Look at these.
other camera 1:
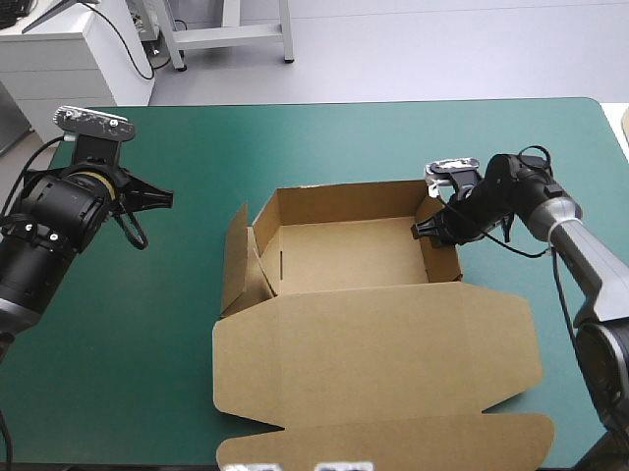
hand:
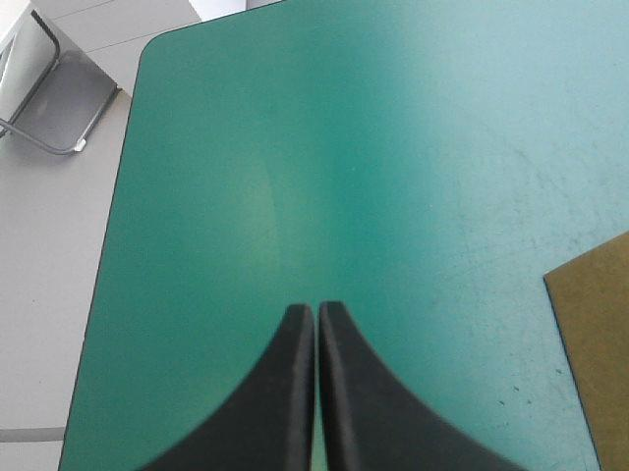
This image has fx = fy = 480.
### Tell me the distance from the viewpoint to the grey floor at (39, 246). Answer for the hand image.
147.8 centimeters

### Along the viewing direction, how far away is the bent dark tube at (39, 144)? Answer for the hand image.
161.0 centimeters

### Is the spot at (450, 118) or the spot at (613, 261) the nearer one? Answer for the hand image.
The spot at (613, 261)

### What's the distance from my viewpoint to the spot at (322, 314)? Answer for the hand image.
10.8 centimeters

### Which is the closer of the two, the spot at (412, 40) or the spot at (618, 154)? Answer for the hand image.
The spot at (618, 154)

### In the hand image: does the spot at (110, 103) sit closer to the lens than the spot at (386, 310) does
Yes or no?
No

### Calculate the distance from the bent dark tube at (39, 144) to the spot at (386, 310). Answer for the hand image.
158.8 centimeters

